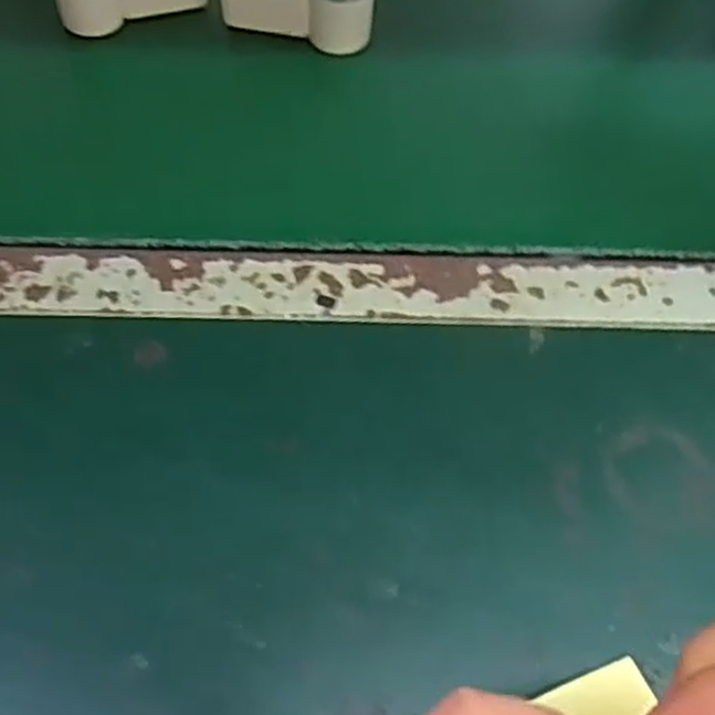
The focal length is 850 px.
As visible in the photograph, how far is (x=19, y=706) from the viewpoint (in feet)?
1.041

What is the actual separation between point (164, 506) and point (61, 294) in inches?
5.11

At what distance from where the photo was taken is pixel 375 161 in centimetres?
65.1

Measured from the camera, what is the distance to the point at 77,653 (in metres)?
0.328

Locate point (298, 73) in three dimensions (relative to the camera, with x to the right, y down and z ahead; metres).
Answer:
(-0.042, -0.201, 0.604)

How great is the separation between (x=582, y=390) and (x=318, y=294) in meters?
0.136

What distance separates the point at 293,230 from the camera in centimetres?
65.4

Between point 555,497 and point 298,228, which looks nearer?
point 555,497

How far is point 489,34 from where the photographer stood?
0.623 m

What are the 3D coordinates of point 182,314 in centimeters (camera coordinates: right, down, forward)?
(-8.7, -2.1, 41.7)

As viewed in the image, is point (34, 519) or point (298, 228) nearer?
point (34, 519)

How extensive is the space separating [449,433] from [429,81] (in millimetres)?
342

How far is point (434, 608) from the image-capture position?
350 mm

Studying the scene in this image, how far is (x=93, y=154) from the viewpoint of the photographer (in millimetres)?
577

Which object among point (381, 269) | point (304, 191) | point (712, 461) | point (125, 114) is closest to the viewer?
point (712, 461)

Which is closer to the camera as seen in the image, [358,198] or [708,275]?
[708,275]

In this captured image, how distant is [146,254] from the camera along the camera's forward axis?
436 millimetres

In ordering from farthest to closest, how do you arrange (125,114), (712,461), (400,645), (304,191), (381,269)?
(304,191) > (125,114) > (381,269) > (712,461) > (400,645)

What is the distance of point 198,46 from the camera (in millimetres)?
574

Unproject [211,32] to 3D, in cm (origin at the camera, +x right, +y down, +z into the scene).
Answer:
(-9.9, -21.9, 57.2)

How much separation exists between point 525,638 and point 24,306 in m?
0.278

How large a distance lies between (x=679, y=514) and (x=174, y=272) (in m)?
0.264

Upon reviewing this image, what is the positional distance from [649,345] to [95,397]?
0.878ft
